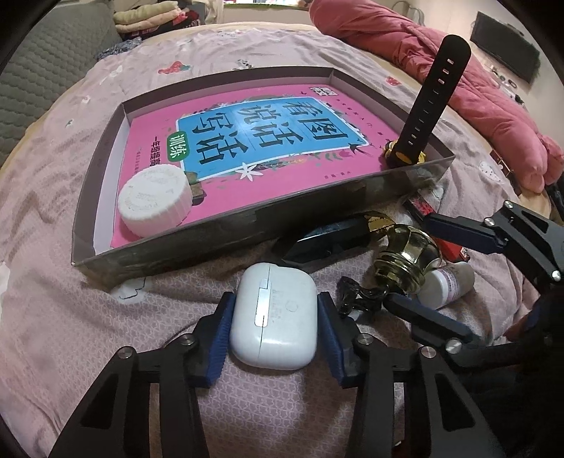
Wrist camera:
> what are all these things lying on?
they're on a bed or similar soft surface covered with a wrinkled, light-coloured sheet.
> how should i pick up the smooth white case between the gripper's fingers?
squeeze it gently by its sides
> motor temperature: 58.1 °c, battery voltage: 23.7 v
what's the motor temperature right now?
the motor temperature is 58.1 °c.
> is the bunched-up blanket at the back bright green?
no, it's pinkish red
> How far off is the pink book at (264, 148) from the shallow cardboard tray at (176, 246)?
approx. 110 millimeters
